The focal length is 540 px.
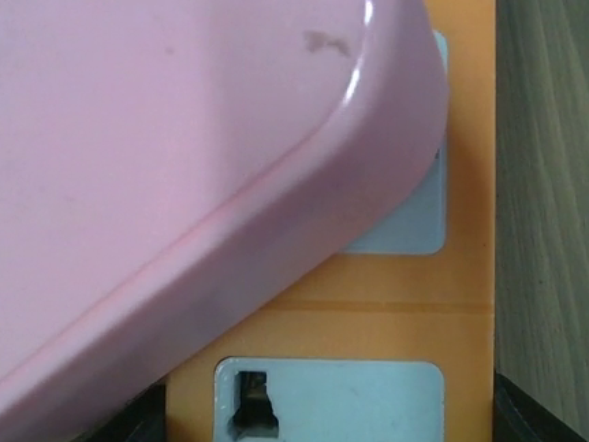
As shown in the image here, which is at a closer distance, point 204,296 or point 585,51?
point 204,296

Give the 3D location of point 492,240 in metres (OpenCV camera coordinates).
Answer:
(0.030, 0.003, 0.079)

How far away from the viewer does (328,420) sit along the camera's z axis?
7.8 centimetres

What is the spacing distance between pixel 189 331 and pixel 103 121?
29 mm

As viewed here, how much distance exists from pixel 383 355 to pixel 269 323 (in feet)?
0.057

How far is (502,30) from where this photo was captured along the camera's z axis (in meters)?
0.142

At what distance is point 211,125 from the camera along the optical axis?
5.9cm

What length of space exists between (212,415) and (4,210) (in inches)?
1.58

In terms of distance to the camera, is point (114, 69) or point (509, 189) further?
point (509, 189)

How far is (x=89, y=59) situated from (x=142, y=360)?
38 mm

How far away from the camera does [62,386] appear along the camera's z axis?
0.064 meters

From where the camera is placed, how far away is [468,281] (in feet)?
0.257

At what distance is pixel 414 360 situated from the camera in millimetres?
77

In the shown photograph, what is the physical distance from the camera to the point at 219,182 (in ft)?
0.189

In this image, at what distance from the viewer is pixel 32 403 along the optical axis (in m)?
0.063

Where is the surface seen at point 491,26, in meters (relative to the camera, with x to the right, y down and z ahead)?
(0.031, -0.030, 0.082)

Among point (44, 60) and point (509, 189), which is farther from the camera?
point (509, 189)

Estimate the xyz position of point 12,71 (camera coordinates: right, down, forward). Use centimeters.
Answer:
(-3.4, -1.8, 6.7)

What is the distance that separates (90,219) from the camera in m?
0.062

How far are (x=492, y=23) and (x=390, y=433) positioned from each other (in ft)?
0.211
